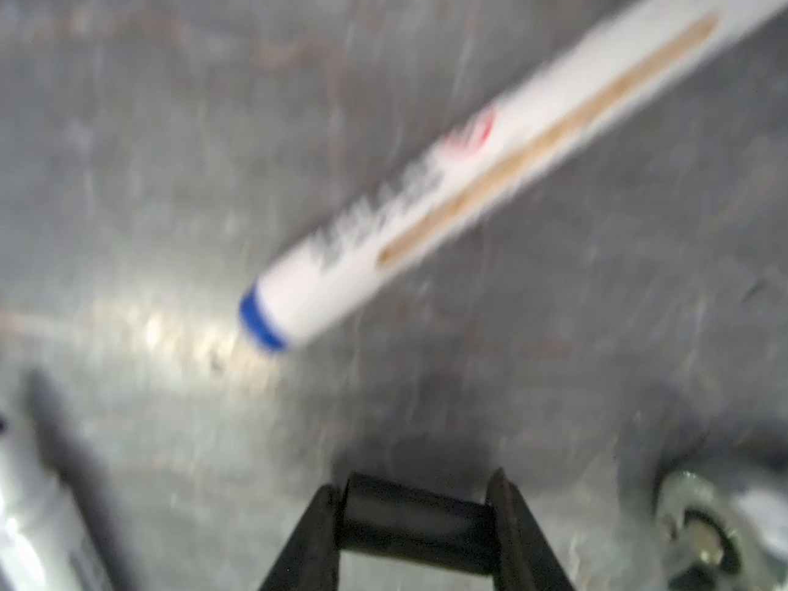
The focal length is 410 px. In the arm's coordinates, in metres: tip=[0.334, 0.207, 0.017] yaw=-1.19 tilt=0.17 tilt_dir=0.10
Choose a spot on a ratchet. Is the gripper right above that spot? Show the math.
Ratchet: pixel (721, 543)
Going straight down, the gripper lands at: (408, 508)
Offset right in the image ≈ 0.063 m
Offset up in the image ≈ 0.002 m
Image right, in the arm's axes = (cos(yaw), sin(yaw)) = (cos(-1.19), sin(-1.19)) = (0.372, -0.928)
Image up, in the arm's axes = (-sin(yaw), cos(yaw)) = (0.928, 0.372)
Move = offset right * image right + offset up * image up = 0.063 * (0.372, -0.928) + 0.002 * (0.928, 0.372) = (0.025, -0.058) m
New position = tip + move = (0.334, 0.207) + (0.025, -0.058) = (0.359, 0.149) m
Length of the move = sqrt(0.025^2 + (-0.058)^2) = 0.063 m
Lined up (within 0.02 m)? 0.063 >= 0.02, so no
